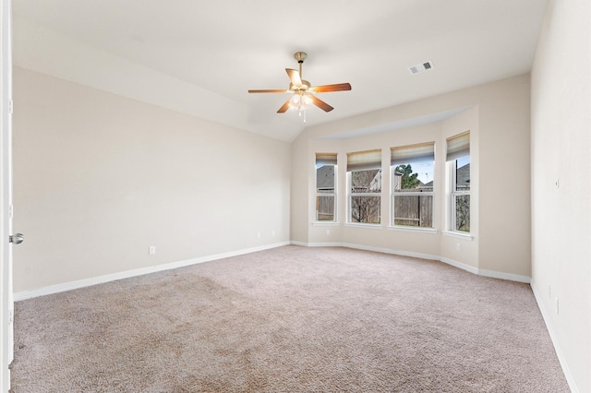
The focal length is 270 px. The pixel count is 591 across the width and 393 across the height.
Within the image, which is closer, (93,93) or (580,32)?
(580,32)

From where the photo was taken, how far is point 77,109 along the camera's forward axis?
3396 millimetres

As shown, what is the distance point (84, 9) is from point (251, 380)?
140 inches

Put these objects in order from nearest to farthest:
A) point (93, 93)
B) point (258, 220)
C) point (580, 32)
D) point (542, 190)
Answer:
point (580, 32)
point (542, 190)
point (93, 93)
point (258, 220)

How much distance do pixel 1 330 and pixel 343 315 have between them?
2.38 m

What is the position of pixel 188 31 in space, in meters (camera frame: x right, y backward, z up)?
(-1.16, -2.89, 1.79)

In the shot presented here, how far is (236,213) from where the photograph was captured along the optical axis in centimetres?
540

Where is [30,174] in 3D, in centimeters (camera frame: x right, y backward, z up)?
(-305, -305, 25)

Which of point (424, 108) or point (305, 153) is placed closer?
point (424, 108)

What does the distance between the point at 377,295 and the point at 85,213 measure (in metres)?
3.85

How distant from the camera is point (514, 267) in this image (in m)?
3.81

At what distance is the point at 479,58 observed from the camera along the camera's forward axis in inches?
134

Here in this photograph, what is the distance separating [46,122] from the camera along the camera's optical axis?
3.17 metres

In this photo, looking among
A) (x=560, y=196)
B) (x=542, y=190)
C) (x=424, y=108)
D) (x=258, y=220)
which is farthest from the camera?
(x=258, y=220)

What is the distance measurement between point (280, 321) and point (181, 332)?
865 millimetres

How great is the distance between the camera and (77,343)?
6.89 feet

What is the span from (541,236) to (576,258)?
5.33 feet

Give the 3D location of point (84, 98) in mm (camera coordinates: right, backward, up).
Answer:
(-2739, -3453, 1277)

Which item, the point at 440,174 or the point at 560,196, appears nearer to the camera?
the point at 560,196

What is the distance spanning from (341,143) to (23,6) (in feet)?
17.8

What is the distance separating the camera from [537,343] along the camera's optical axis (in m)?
2.14

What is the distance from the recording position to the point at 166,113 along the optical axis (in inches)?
170

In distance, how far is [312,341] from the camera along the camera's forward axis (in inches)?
84.4
